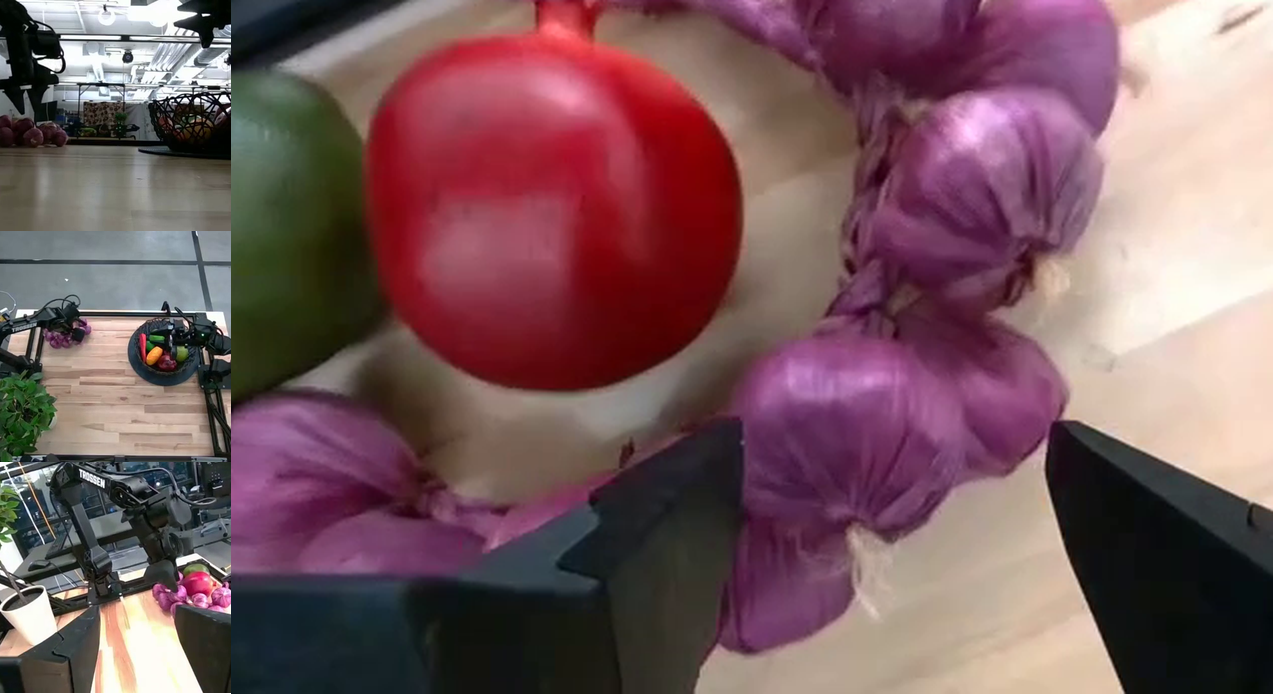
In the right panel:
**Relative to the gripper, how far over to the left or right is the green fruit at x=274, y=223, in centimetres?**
left: 14.0 centimetres

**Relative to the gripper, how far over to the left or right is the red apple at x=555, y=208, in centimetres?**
left: 6.5 centimetres

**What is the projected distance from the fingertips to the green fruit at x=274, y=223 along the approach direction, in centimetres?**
4.9 centimetres

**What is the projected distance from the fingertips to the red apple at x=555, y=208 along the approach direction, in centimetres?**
2.6 centimetres

